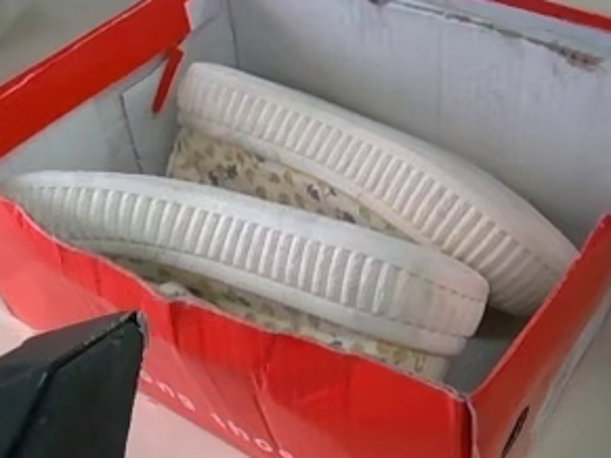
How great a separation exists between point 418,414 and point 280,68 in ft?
0.626

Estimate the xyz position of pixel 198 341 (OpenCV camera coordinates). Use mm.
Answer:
(-26, 28, 205)

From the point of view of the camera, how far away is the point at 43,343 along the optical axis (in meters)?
0.088

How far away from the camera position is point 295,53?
0.323 meters

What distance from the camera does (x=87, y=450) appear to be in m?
0.082

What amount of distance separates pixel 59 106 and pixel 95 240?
0.067 metres

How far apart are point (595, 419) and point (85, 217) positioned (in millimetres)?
166

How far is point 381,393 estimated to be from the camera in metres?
0.176

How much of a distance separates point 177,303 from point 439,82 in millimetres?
138

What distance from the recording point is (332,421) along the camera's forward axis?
0.195m

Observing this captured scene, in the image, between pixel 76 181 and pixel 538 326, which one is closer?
pixel 538 326

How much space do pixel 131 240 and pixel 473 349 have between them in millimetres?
111

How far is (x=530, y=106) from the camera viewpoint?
27.2cm

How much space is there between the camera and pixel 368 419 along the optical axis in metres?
0.186

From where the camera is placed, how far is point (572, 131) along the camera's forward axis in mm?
267

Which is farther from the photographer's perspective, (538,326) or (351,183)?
(351,183)

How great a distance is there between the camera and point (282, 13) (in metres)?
0.315

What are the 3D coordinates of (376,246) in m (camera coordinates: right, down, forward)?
(0.018, 0.005, 0.213)

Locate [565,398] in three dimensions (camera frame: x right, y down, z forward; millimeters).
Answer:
(84, 55, 260)
